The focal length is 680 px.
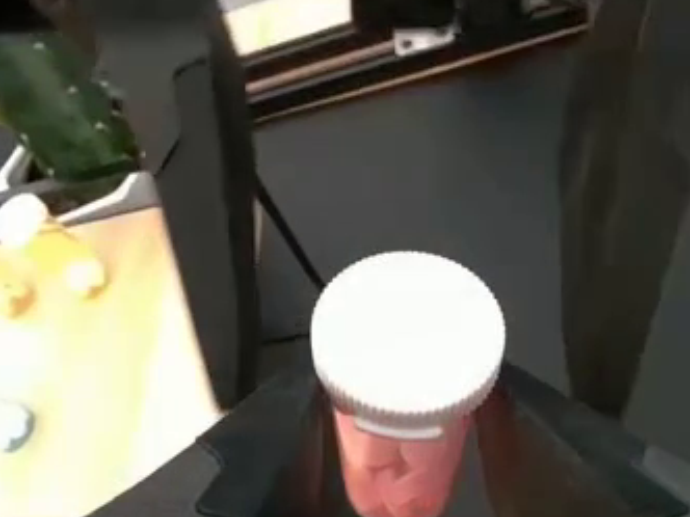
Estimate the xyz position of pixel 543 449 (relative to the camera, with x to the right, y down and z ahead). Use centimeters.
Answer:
(2.3, 2.2, 7.8)

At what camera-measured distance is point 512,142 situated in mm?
511

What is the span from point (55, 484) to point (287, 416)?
0.262m

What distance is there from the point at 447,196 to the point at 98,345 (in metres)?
0.275

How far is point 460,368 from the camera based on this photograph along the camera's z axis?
0.288 feet

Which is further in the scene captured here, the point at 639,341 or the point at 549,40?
the point at 549,40

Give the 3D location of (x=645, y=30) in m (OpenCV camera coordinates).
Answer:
(0.041, -0.031, 0.094)

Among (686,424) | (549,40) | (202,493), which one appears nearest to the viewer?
(202,493)

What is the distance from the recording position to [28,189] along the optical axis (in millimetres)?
428

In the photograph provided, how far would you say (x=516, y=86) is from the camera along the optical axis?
1.771 ft

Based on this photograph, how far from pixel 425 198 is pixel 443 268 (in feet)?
1.359

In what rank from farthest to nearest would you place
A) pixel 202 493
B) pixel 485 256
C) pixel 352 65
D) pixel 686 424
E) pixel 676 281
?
pixel 352 65
pixel 485 256
pixel 676 281
pixel 686 424
pixel 202 493

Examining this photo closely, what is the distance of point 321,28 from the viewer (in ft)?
2.119

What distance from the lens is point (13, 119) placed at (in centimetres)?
39.6

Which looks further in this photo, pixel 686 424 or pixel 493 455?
pixel 686 424

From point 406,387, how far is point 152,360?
10.03 inches

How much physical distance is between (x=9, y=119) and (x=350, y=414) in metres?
0.379

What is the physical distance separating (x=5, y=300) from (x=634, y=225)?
1.192ft

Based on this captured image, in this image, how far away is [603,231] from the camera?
9.7cm

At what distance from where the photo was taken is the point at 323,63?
616mm

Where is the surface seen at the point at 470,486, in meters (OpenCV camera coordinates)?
(0.072, 0.131, 0.383)

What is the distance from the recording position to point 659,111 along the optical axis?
0.311 feet

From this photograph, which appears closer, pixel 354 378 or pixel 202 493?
pixel 202 493
